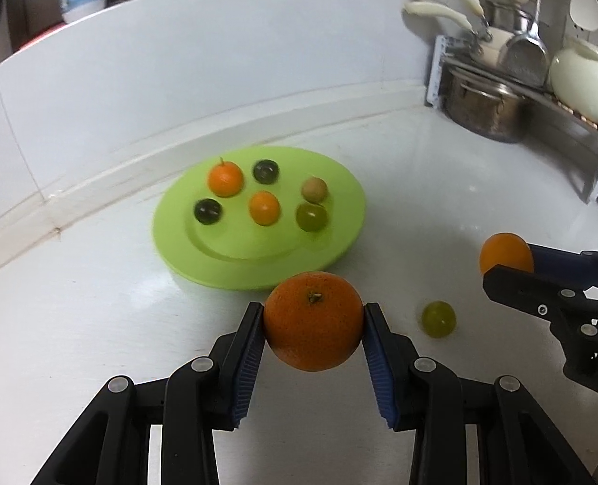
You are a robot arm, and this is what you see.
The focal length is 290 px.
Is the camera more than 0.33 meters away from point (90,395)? no
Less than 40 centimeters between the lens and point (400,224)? yes
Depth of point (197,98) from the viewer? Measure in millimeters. It's 327 millimeters away.
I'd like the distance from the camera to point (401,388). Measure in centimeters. About 6.9 centimeters from the camera.
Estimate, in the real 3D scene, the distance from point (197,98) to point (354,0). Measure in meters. Roughly 0.282 meters in a straight line.
